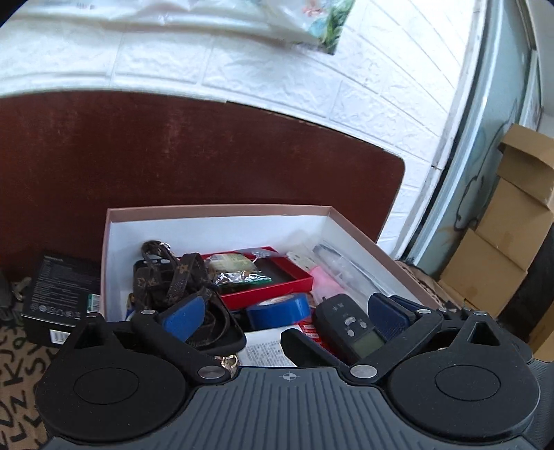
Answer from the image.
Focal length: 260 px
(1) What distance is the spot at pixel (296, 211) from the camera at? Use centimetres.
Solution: 35.2 centimetres
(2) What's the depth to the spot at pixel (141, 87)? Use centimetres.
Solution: 20.6 centimetres
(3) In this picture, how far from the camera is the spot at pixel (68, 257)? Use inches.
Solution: 8.6 inches
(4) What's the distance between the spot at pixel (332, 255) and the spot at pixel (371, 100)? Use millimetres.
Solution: 273 millimetres
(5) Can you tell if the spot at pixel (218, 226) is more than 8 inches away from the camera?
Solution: yes
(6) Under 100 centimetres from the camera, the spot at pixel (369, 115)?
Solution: yes
